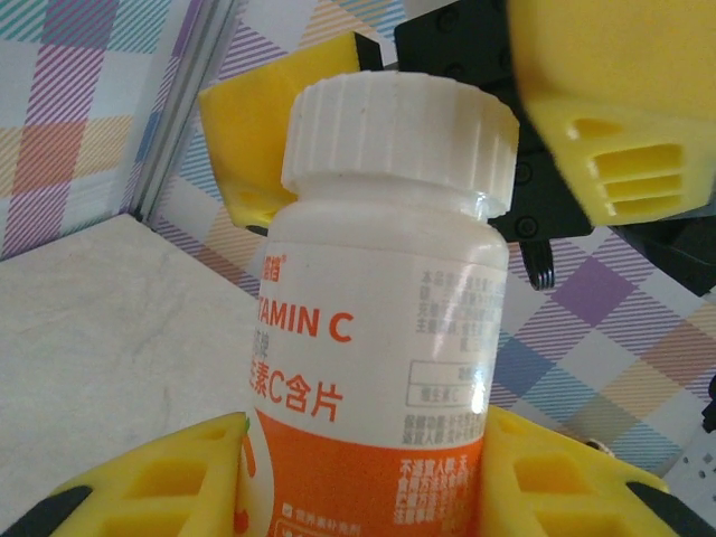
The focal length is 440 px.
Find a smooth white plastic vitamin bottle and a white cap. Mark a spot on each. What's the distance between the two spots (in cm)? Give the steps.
Smooth white plastic vitamin bottle: pixel (386, 263), depth ≈ 6.6 cm
White cap: pixel (406, 125), depth ≈ 6.8 cm
Difference across the image ≈ 2.2 cm
Depth difference = 6.8 - 6.6 = 0.2 cm
Total distance = √(difference across the image² + depth difference²) = √(2.2² + 0.2²) = 2.2 cm
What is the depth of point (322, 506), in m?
0.066
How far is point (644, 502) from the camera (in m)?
0.062
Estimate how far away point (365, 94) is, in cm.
6.9
